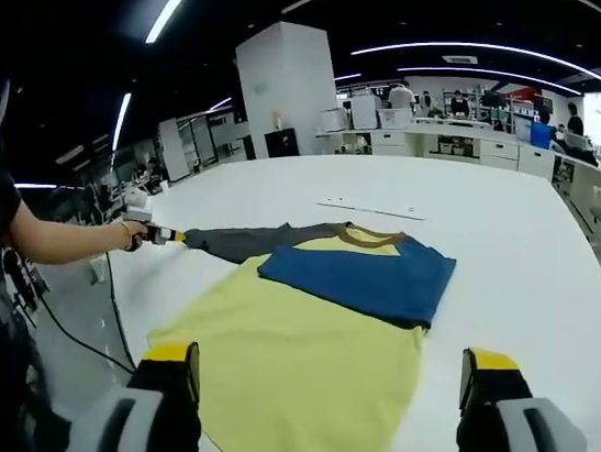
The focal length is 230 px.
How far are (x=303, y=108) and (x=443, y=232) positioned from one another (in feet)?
9.682

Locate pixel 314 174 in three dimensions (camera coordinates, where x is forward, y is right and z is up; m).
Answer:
(0.923, 0.055, 0.209)

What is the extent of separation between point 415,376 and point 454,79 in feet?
22.678

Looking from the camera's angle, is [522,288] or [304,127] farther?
[304,127]

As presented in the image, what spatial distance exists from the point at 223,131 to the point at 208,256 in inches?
263.31

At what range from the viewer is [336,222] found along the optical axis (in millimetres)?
517

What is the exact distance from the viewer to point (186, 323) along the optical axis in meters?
0.320

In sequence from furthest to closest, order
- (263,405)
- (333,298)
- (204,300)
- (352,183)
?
(352,183) → (204,300) → (333,298) → (263,405)

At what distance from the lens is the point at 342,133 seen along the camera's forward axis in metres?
2.526

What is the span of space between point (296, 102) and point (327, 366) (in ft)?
10.197

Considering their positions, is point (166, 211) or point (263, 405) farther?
point (166, 211)

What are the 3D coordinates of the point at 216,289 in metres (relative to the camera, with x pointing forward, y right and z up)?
(0.382, -0.150, -0.110)

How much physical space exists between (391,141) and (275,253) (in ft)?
7.158

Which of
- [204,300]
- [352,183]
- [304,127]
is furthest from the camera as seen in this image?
[304,127]

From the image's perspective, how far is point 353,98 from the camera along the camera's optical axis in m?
2.264

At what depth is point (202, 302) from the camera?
0.360 meters

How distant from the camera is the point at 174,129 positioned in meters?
5.249

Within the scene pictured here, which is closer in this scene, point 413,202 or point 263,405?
point 263,405

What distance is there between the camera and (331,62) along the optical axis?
3.061 meters

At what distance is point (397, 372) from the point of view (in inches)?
7.34

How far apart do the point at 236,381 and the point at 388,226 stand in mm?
395

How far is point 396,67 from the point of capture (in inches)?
187.80

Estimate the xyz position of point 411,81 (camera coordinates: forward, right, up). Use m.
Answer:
(5.013, 2.918, 4.100)
